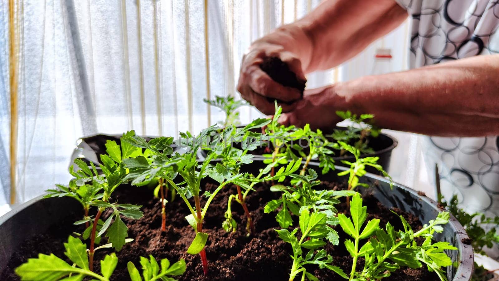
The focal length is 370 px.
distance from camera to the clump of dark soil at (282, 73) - 447 mm
